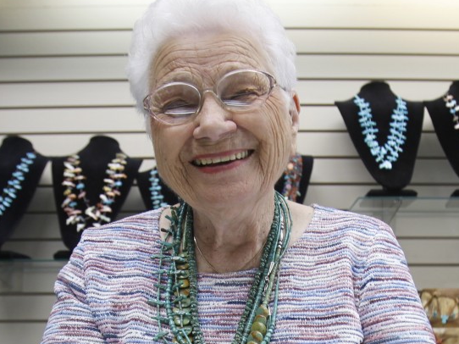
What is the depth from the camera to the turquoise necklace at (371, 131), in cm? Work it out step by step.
Edge pixels: (363, 97), (379, 168)
Physical size parallel to the image plane ≈ 25.7 cm
Apparent size = √((379 - 363)² + (168 - 97)²) = 73 px
Focal length ≈ 680 px
Depth = focal length × physical size / apparent size = 680 × 25.7 / 73 = 239.4 cm
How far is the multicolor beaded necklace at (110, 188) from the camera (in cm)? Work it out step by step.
Edge pixels: (78, 154), (78, 233)
Physical size parallel to the image plane ≈ 27.6 cm
Apparent size = 233 - 154 = 79 px
Depth = focal length × physical size / apparent size = 680 × 27.6 / 79 = 237.6 cm
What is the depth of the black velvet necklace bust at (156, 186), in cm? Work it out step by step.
Edge pixels: (154, 165), (168, 205)
Physical size parallel to the image plane ≈ 14.8 cm
Apparent size = √((168 - 154)² + (205 - 165)²) = 42 px
Depth = focal length × physical size / apparent size = 680 × 14.8 / 42 = 239.6 cm
